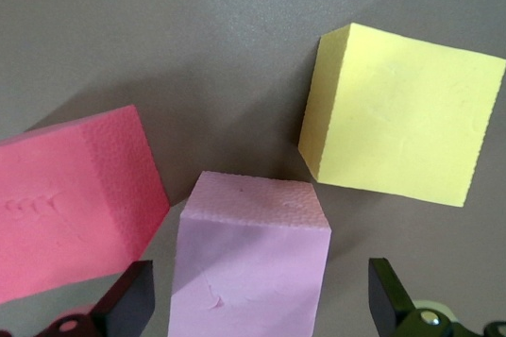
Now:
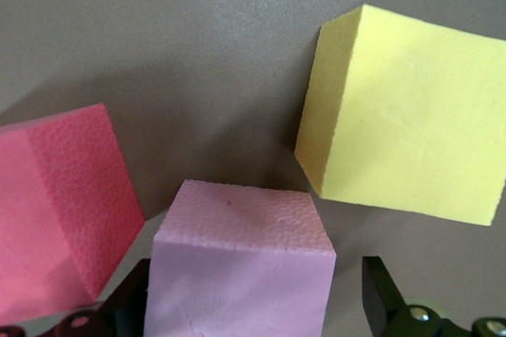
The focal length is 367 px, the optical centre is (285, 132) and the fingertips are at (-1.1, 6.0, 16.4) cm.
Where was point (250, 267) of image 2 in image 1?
[259, 239]
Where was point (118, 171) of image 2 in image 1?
[147, 162]
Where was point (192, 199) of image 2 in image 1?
[209, 186]
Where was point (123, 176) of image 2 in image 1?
[151, 167]
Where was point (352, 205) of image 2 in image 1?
[344, 188]
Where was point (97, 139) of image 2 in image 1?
[130, 135]
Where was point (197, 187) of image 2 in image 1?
[214, 177]
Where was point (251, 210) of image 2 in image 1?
[260, 196]
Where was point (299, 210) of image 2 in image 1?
[302, 196]
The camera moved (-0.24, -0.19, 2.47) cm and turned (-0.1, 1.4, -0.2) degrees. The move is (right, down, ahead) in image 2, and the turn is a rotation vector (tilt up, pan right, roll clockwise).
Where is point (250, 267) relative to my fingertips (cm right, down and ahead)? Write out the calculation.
In image 1: (259, 239)
Lens distortion: small
Without the rotation = (259, 239) rotated by (0.1, -1.4, 0.2) degrees = (250, 238)
Disparity in y = 238 − 267 = -29 px
Pixels from centre = 238 − 132 = 106 px
Depth = (focal length × move down − pixels from centre × move ahead) / disparity = (367 × (-0.19) − 106 × 2.47) / (-29) = (-69.73 − 261.82) / (-29) = -331.55 / (-29) = 11.4 cm
Right of the camera = (x − centre x) × depth / focal length = (250 − 285) × 11.4 / 367 = -1.1 cm
Down from the camera = (y − centre y) × depth / focal length = (267 − 132) × 11.4 / 367 = 4.2 cm
Offset = (right, down, depth) − fingertips = (-1.1, 4.2, 11.4) − (-1.1, 6.0, 16.4) = (0.0, -1.8, -5.0) cm
Would the fingertips close on that exact spot? no
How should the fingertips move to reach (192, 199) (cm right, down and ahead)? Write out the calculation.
In image 1: (209, 186)
Lens distortion: small
Without the rotation = (209, 186) rotated by (0.1, -1.4, 0.2) degrees = (199, 185)
Disparity in y = 185 − 199 = -14 px
Pixels from centre = 185 − 132 = 53 px
Depth = (focal length × move down − pixels from centre × move ahead) / disparity = (367 × (-0.19) − 53 × 2.47) / (-14) = (-69.73 − 130.91) / (-14) = -200.64 / (-14) = 14.3 cm
Right of the camera = (x − centre x) × depth / focal length = (192 − 285) × 14.3 / 367 = -3.6 cm
Down from the camera = (y − centre y) × depth / focal length = (199 − 132) × 14.3 / 367 = 2.6 cm
Offset = (right, down, depth) − fingertips = (-3.6, 2.6, 14.3) − (-1.1, 6.0, 16.4) = (-2.5, -3.4, -2.1) cm
Would the fingertips close on that exact spot? no
